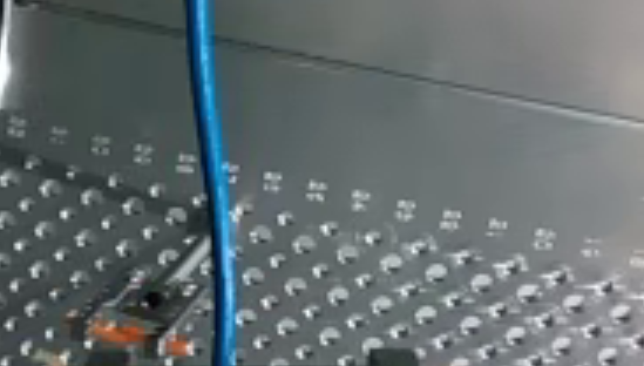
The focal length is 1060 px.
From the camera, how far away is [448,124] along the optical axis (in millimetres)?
461

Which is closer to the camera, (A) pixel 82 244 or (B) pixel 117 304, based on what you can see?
(B) pixel 117 304

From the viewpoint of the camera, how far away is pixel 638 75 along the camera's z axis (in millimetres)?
452

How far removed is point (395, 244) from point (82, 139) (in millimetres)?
149

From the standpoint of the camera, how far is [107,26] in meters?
0.467

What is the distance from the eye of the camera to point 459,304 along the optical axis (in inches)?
18.75

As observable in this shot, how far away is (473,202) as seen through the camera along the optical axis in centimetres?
46.7

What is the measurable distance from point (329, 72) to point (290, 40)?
0.84 inches

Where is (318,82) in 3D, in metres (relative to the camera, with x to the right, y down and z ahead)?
(-0.002, -0.043, 0.463)

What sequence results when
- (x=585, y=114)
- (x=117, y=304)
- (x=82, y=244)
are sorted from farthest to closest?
(x=82, y=244) → (x=585, y=114) → (x=117, y=304)

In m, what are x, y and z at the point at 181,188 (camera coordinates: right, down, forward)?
(-0.064, 0.002, 0.477)

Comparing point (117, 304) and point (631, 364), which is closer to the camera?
point (117, 304)

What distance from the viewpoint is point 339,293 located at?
0.481 metres

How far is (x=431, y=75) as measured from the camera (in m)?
0.459

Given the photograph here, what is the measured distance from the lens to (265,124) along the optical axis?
468mm

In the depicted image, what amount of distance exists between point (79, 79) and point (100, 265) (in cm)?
8.6

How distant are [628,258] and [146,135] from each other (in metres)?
0.216
